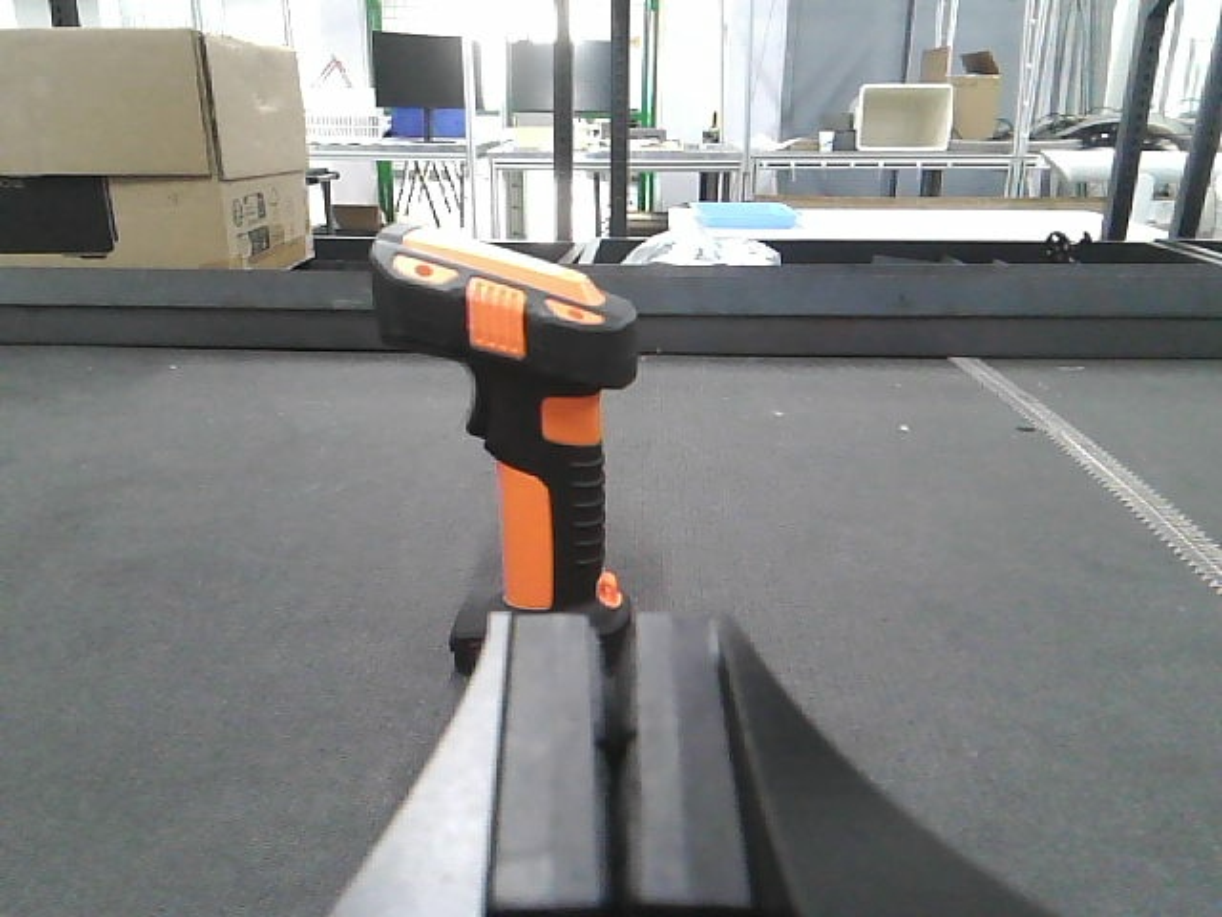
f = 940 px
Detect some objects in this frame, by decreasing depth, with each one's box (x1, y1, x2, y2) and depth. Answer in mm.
- cardboard box: [0, 29, 311, 267]; 924 mm
- orange black handheld scanner: [370, 225, 638, 632]; 357 mm

